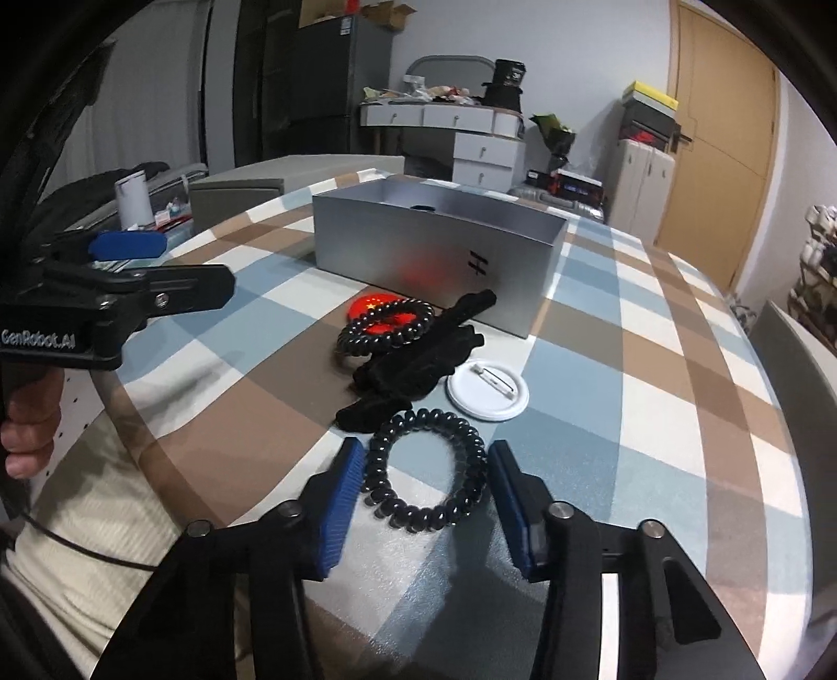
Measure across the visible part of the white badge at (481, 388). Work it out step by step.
Actual size: about 4.1 cm
Opposite edges: (452, 374), (524, 409)
Apparent size = sqrt((524 - 452)^2 + (409 - 374)^2) = 80 px
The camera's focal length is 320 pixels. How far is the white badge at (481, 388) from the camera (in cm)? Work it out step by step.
Depth = focal length * actual size / apparent size = 320 * 4.1 / 80 = 16.4 cm
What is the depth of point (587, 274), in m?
0.301
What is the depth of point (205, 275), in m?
0.100
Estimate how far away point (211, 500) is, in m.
0.101
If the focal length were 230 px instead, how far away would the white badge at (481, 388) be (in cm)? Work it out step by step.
Depth = focal length * actual size / apparent size = 230 * 4.1 / 80 = 11.8 cm
